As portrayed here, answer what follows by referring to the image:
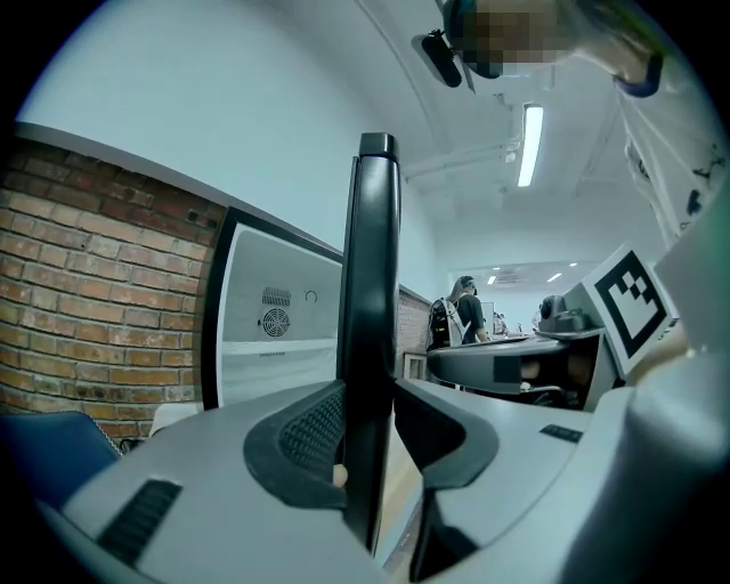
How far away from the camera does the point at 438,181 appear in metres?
2.141

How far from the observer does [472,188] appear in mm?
2113

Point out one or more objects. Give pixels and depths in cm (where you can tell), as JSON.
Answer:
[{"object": "brick wall", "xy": [92, 284]}, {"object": "fridge door", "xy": [375, 251], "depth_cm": 10.8}]

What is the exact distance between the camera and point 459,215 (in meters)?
2.767

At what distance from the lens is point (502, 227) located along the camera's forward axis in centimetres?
243.3

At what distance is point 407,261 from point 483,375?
171.8 cm

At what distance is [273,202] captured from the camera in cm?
54.7

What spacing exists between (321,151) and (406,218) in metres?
1.267

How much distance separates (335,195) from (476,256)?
284.1cm

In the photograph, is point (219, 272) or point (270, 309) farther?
point (270, 309)

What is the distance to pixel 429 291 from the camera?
8.199 feet

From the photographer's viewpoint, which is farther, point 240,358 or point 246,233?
point 240,358

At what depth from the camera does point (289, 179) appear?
0.595 metres

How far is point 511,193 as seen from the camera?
1.935m

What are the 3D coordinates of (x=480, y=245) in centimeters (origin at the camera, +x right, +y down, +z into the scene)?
(201.4, -87.7, 267.4)

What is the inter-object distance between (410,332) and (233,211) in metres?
2.155

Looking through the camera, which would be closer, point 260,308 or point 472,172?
point 260,308

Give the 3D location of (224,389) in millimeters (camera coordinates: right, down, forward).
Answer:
(-362, 240, 330)
